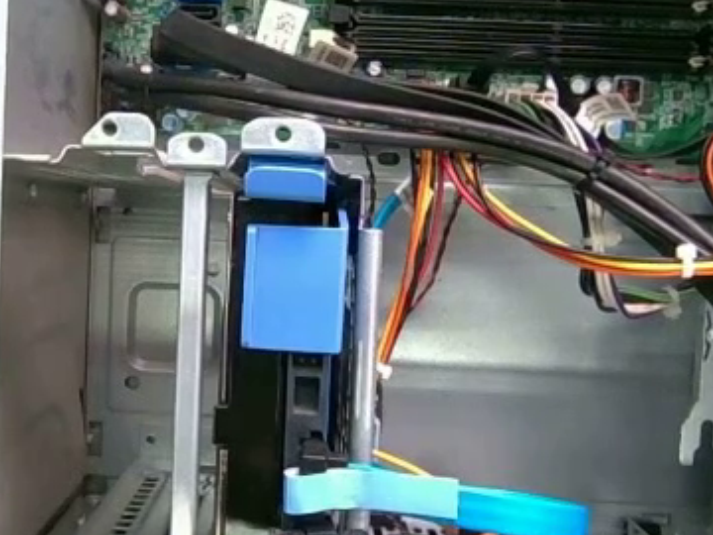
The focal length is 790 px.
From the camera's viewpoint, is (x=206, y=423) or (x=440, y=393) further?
(x=440, y=393)

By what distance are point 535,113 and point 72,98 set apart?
0.162 meters

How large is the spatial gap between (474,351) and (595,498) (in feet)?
0.257

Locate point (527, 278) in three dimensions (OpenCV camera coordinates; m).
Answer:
(0.069, 0.004, 0.327)

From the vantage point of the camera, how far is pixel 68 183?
0.859 feet

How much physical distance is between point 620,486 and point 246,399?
0.722 feet

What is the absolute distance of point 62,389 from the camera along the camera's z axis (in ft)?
0.890

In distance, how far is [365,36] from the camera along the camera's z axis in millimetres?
293

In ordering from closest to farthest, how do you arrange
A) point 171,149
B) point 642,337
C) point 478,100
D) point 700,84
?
point 171,149, point 478,100, point 700,84, point 642,337

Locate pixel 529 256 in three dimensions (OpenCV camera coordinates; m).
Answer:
(0.070, -0.005, 0.327)

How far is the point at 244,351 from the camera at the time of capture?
16.6 cm

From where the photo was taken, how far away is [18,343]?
22.9 cm

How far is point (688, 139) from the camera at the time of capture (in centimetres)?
31.0

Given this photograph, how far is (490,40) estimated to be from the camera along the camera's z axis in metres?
0.297

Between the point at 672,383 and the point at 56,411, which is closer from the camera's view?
the point at 56,411

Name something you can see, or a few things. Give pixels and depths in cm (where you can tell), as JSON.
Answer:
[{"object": "light-blue data cable", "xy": [434, 500]}, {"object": "silver bay rails", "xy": [189, 363], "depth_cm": 16.6}]

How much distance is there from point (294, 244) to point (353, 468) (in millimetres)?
47

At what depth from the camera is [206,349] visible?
176 mm
